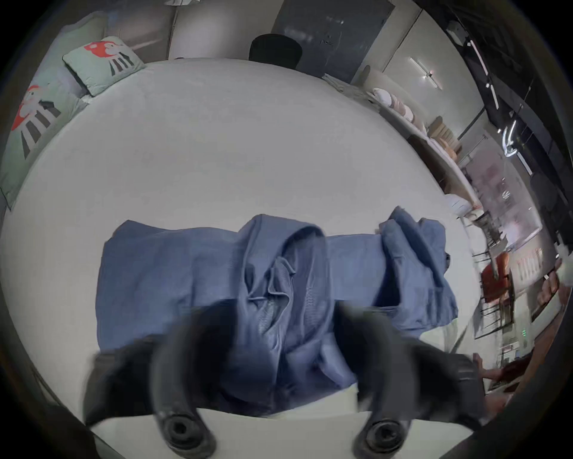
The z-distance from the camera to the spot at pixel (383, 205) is 25.5 cm.
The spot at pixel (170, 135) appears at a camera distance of 18.5 cm.
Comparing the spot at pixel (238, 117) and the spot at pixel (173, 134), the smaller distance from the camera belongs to the spot at pixel (173, 134).
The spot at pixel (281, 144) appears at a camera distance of 24.3 cm.
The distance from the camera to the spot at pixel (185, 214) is 14.2 cm.
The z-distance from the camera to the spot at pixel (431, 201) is 38.3 cm.
